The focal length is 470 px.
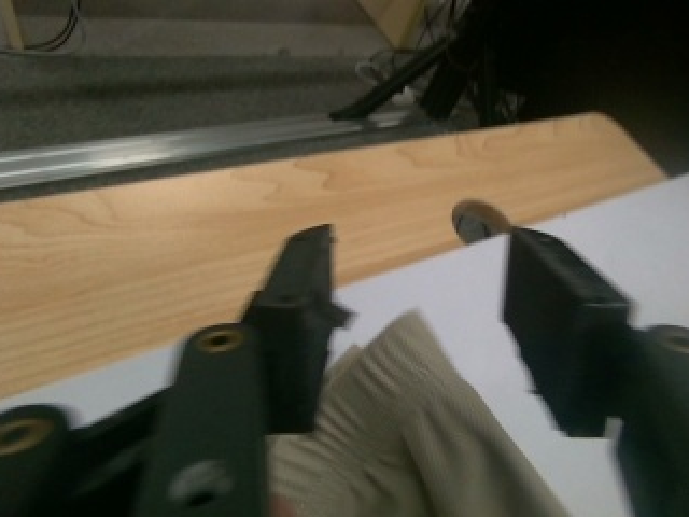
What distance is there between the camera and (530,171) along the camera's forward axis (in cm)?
36.6

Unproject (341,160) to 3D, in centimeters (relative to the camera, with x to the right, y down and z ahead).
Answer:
(-0.1, -6.5, 30.9)

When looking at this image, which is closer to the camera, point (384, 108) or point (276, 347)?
point (276, 347)

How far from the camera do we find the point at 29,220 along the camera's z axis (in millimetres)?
227

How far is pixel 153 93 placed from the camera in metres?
1.257

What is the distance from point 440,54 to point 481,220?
1174 mm

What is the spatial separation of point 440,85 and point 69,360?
1.414 m

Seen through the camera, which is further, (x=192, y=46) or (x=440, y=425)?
(x=192, y=46)

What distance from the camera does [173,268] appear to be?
0.233 metres

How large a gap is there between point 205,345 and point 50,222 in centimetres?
19.8

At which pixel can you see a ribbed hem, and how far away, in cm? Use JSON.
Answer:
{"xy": [401, 397], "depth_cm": 20.0}

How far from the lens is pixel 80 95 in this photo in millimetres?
1186

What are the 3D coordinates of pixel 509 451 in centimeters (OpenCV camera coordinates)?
(7.2, 8.4, 19.8)

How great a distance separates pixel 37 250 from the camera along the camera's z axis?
219 millimetres

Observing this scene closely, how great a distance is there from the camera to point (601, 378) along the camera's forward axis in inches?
2.74

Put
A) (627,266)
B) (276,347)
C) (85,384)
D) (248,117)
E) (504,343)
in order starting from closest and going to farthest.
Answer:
(276,347) < (85,384) < (504,343) < (627,266) < (248,117)

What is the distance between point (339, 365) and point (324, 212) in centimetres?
10.7

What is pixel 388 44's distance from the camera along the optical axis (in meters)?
1.718
